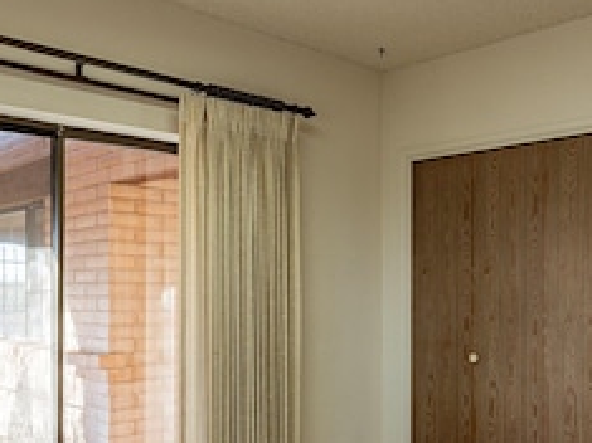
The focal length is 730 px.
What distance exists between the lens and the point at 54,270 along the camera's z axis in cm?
348

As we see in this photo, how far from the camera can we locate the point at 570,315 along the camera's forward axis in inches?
135

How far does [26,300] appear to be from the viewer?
3.45m

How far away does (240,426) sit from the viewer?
3637mm

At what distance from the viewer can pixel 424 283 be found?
4.25 metres

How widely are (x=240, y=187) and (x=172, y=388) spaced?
105 cm

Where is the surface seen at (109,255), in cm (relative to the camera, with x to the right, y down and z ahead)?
(-82, 17, 366)

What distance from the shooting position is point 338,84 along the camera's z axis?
439 centimetres

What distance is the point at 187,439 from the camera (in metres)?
3.53

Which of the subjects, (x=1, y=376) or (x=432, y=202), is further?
(x=432, y=202)

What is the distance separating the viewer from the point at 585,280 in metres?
3.37

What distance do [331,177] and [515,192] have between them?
3.55ft

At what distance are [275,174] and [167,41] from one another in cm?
79

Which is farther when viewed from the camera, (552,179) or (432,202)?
(432,202)

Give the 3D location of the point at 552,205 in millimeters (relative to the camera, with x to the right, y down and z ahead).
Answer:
(1306, -88, 3557)

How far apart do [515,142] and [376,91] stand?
110 cm

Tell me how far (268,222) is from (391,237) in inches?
37.8

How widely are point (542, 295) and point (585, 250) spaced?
0.35m

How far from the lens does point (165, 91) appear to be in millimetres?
3708

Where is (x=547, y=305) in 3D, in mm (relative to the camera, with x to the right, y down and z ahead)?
(1288, 428, 3548)
